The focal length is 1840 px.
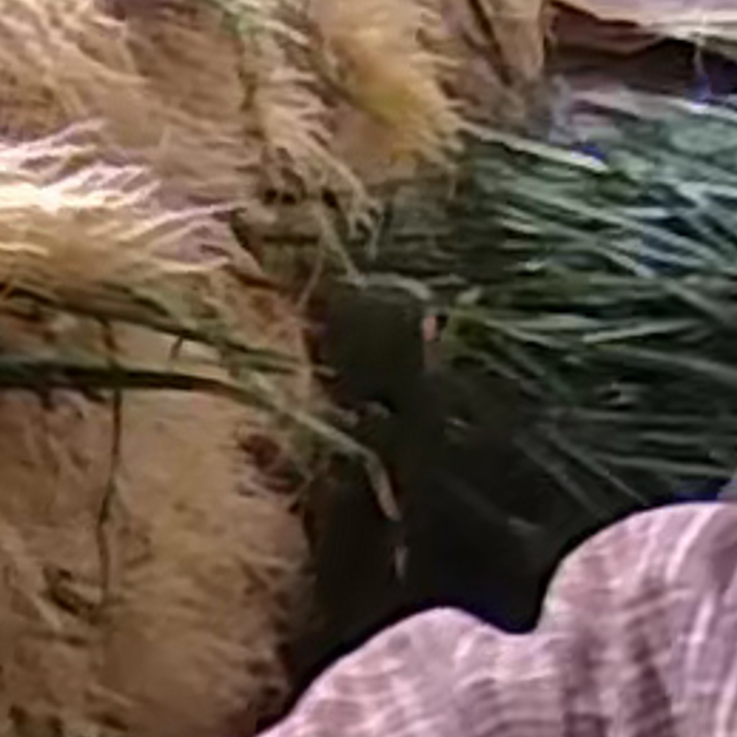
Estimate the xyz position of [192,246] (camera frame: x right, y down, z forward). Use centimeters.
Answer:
(-6.6, -4.6, 69.2)

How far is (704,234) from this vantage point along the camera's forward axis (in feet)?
3.556

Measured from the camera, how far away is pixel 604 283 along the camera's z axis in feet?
3.549

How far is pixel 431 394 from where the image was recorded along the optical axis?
1058 mm

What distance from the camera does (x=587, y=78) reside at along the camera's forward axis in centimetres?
141.1

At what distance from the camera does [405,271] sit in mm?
1085

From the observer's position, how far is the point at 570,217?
1131 mm

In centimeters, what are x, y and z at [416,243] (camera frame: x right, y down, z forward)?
(3.0, -7.7, 114.1)

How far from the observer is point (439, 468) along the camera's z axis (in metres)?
1.050

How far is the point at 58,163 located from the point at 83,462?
5.91 inches

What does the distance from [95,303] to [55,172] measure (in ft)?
0.178

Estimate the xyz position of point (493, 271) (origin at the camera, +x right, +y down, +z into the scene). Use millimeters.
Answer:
(73, -58, 1101)

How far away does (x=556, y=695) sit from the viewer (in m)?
0.385

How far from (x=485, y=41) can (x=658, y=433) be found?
45.6 centimetres

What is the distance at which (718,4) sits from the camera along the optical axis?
1.510 meters
